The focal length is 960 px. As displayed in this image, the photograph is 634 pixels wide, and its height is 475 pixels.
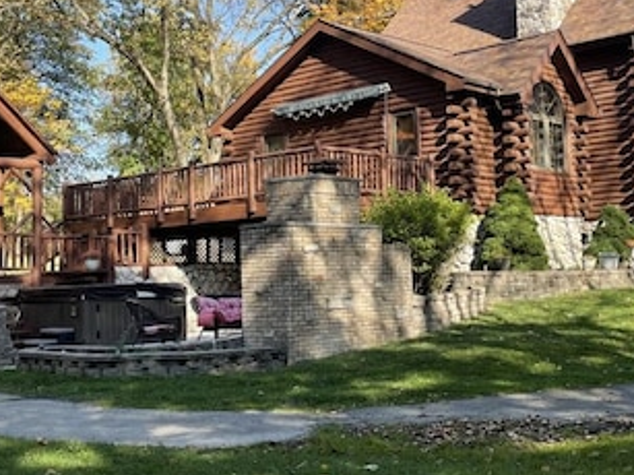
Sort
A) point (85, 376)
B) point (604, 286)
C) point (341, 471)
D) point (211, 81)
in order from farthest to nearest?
point (211, 81) → point (604, 286) → point (85, 376) → point (341, 471)

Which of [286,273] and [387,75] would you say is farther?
[387,75]

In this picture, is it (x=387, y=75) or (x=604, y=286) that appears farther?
(x=387, y=75)

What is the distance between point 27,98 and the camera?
32.9 metres

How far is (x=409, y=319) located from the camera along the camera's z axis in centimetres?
1511

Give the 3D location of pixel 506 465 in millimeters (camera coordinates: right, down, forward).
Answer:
(1339, 1600, 6739)

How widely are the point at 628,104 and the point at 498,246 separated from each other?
19.6 ft

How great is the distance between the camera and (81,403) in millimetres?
11067

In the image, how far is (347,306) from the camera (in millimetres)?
14337

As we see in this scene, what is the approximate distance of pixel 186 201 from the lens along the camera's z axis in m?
21.4

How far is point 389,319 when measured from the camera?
48.8 ft

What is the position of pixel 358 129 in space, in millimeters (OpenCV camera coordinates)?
(1007, -2631, 23012)

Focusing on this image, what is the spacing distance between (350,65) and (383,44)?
1640mm

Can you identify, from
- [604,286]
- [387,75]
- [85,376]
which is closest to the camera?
[85,376]

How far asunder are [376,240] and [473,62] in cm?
926

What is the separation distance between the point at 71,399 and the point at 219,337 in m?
4.67

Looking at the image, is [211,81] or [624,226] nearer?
[624,226]

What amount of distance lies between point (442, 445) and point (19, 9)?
32582mm

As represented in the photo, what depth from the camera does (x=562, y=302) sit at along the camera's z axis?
17.0m

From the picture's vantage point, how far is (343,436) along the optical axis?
8.26 metres

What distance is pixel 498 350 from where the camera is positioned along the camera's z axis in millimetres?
13055

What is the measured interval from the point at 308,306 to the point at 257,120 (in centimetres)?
1249

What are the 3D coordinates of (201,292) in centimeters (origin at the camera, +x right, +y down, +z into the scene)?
(-289, 136, 2450)
